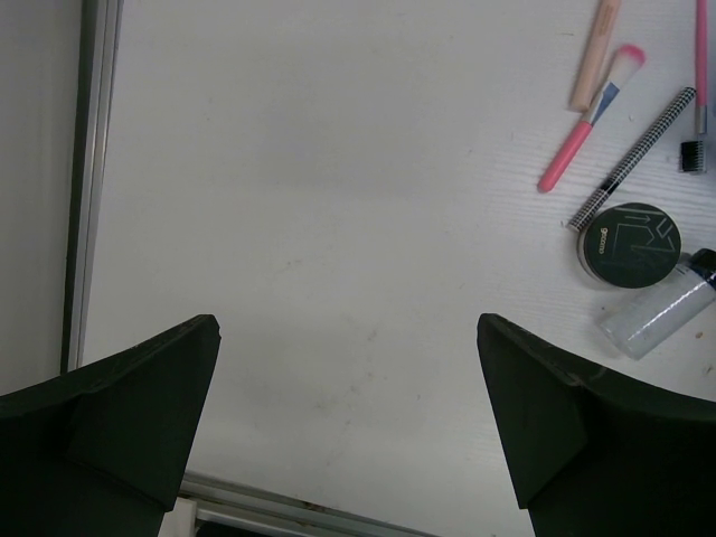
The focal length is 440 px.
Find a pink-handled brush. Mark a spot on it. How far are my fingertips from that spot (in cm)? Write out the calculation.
Where the fingertips would meet: pixel (343, 322), depth ≈ 14.9 cm
Pink-handled brush: pixel (630, 58), depth ≈ 32.9 cm
Ahead = object depth − fingertip depth = 32.9 − 14.9 = 18.0 cm
Right of the fingertips ≈ 21.0 cm
Down from the fingertips ≈ -18.0 cm
Distance = √(ahead² + right² + down²) = √(18.0² + 21.0² + (-18.0)²) = 33.0 cm
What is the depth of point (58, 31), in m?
0.452
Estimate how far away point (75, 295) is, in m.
0.455
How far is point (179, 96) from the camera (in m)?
0.400
